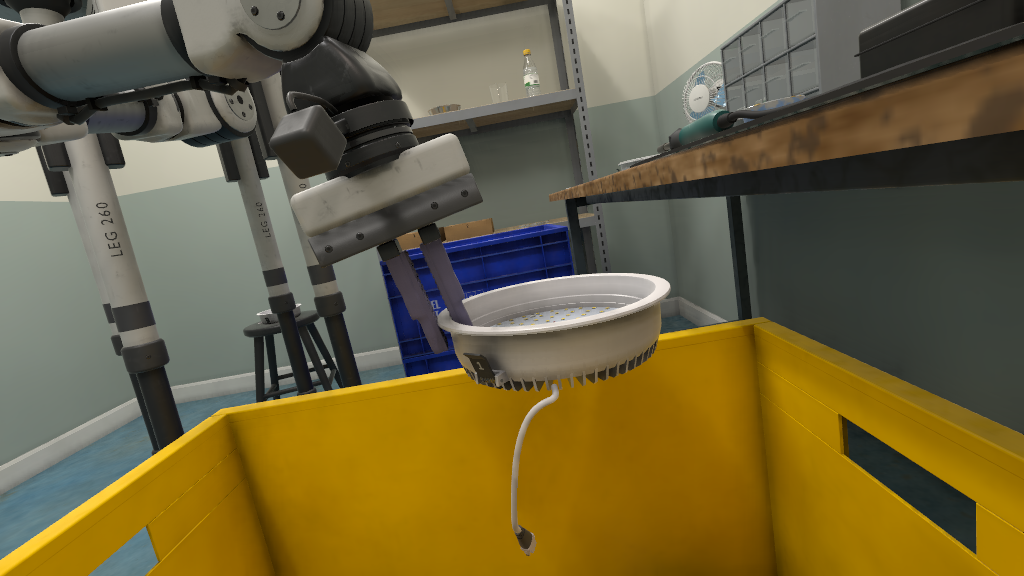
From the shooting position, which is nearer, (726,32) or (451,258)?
(451,258)

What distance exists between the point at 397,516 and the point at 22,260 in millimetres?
2584

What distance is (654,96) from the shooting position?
237.0cm

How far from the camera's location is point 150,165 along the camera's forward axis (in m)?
2.411

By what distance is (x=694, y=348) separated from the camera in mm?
484

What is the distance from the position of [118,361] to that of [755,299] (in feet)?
10.041

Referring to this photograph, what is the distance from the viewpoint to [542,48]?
232.9 centimetres

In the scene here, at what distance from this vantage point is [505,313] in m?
0.411

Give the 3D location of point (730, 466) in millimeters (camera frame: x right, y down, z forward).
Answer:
(236, 193, 506)

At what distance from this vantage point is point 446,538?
525 millimetres

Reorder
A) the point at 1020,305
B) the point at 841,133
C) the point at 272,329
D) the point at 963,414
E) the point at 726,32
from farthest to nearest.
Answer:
the point at 272,329
the point at 726,32
the point at 1020,305
the point at 963,414
the point at 841,133

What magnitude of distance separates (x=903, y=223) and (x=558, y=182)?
1.606m

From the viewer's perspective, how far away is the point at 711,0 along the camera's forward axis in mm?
1643

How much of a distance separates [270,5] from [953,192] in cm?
114.5

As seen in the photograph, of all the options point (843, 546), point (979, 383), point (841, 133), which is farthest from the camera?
point (979, 383)

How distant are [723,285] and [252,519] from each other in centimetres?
188.2

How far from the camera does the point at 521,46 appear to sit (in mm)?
2326

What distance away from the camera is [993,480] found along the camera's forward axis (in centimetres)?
24.1

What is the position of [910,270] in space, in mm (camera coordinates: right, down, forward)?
(857, -38, 1009)

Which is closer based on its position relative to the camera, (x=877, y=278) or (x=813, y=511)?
(x=813, y=511)

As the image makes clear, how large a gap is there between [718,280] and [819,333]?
65.8cm

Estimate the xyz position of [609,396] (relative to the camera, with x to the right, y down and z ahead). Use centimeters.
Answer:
(10.3, 11.4, 49.4)

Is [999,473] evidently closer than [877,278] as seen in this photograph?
Yes
